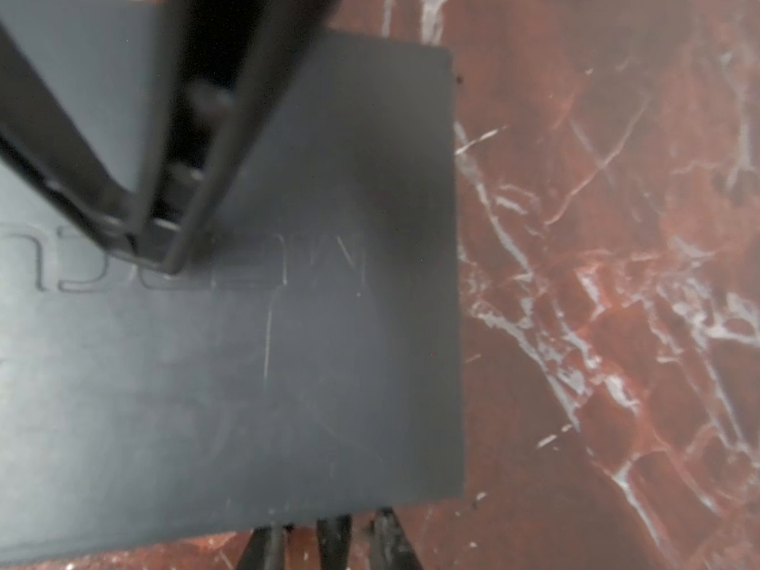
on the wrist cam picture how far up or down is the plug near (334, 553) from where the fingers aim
14 millimeters down.
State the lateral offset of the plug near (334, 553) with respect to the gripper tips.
4 millimeters right.
